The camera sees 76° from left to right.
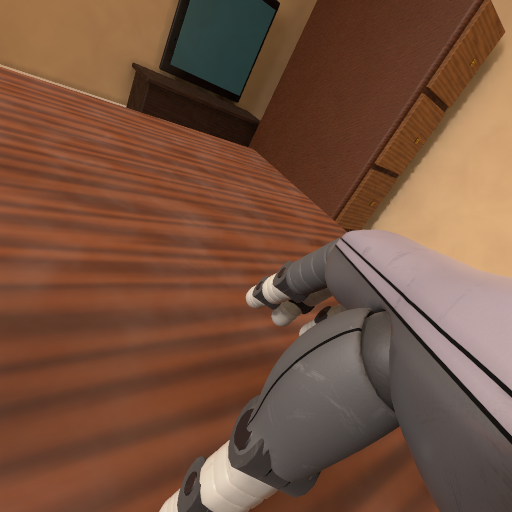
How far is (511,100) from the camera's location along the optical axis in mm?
2294

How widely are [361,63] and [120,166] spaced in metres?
2.66

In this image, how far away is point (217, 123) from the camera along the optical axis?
3.17 metres

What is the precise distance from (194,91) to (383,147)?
5.935 ft

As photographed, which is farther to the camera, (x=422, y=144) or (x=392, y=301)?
(x=422, y=144)

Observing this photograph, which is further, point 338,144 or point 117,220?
point 338,144

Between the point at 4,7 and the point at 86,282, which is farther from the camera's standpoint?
the point at 4,7

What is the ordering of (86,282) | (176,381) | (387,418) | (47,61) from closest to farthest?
1. (387,418)
2. (176,381)
3. (86,282)
4. (47,61)

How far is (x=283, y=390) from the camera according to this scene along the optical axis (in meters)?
0.08

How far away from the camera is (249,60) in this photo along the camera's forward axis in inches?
125.45

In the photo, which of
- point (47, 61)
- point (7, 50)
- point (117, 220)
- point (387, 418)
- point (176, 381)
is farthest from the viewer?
point (47, 61)

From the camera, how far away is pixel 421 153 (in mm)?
2731

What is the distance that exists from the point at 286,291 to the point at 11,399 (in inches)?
5.08

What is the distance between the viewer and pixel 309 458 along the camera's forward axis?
80 mm

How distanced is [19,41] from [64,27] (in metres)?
0.33

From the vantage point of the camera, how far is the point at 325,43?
2.70m

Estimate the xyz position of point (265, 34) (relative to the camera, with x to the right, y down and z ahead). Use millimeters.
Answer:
(91, -2127, 3149)

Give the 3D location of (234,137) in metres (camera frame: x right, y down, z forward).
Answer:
(-0.221, -1.219, 3.375)

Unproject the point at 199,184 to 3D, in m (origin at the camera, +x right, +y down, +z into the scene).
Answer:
(-0.074, -0.093, 0.428)

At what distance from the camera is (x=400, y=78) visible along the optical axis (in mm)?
2238

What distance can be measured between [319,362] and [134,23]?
3.36 meters

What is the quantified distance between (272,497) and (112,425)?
0.08 m

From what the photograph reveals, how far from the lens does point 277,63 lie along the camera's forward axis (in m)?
3.53
